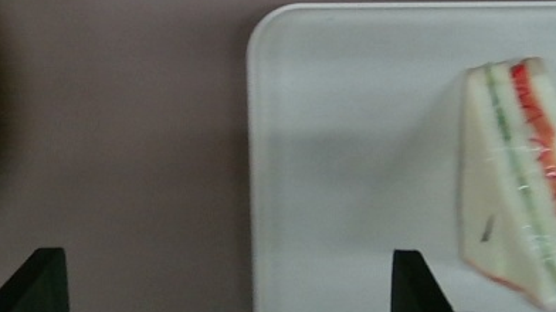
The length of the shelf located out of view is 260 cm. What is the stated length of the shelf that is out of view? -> 260 cm
Determine how far the end effector tips are from the cream tray at (356, 158). In millimeters, please. Tell me briefly. -> 225mm, roughly.
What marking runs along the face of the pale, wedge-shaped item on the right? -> Red and green stripes
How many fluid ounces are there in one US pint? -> One US pint contains 16 US fluid ounces.
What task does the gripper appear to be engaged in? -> Possibly picking up or placing food
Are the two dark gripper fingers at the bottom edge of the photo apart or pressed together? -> The two gripper fingers are apart.
